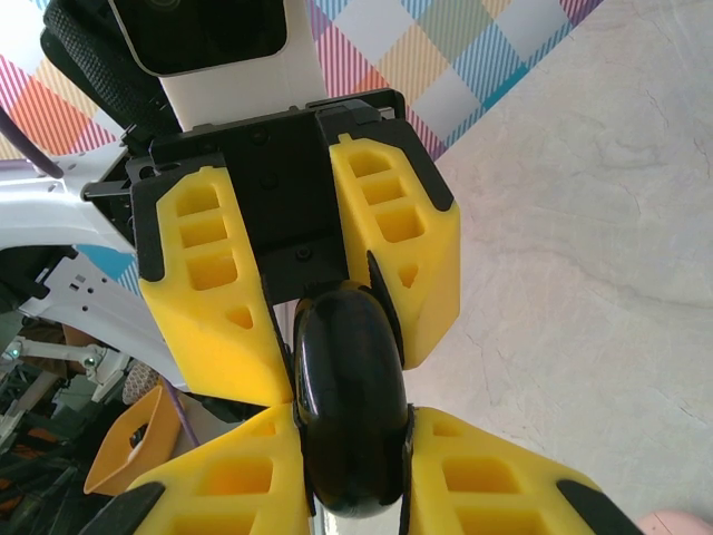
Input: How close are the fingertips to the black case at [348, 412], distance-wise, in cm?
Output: I estimate 2.2 cm.
